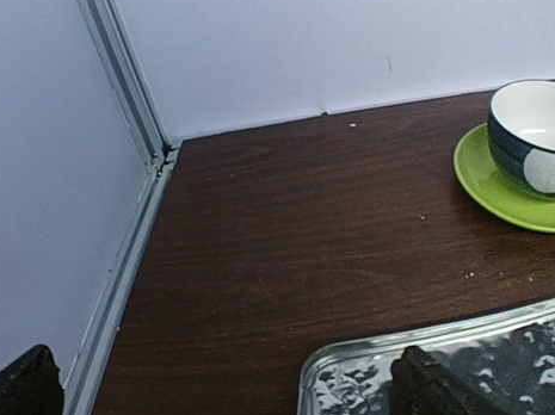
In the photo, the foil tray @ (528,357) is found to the right of the gripper.
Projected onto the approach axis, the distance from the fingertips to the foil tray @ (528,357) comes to 1.8 inches.
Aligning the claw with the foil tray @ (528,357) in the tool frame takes 6.8 inches to the right and 3.2 inches down.
